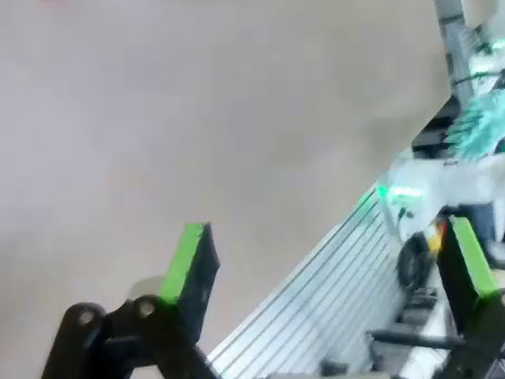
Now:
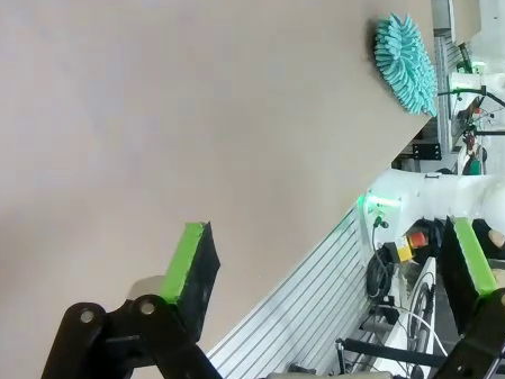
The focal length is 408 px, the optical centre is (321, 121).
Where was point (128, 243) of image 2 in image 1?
[130, 243]
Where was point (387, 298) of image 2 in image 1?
[422, 289]
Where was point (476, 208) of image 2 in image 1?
[497, 191]
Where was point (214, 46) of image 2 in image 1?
[195, 59]
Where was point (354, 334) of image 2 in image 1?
[390, 326]
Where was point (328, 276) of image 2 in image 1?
[356, 269]
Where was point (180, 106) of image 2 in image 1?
[167, 116]
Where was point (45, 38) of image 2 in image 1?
[37, 71]
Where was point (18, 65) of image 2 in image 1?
[16, 96]
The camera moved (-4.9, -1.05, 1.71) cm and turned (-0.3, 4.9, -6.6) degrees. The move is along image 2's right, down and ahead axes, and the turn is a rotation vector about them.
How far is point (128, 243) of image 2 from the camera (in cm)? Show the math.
Same point in image 1: (130, 243)
Lens distortion: too large to triangulate
Depth by eye ≈ 26.0 cm
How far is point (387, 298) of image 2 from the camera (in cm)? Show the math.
Same point in image 1: (422, 289)
Lens distortion: too large to triangulate
Depth by eye ≈ 118.6 cm
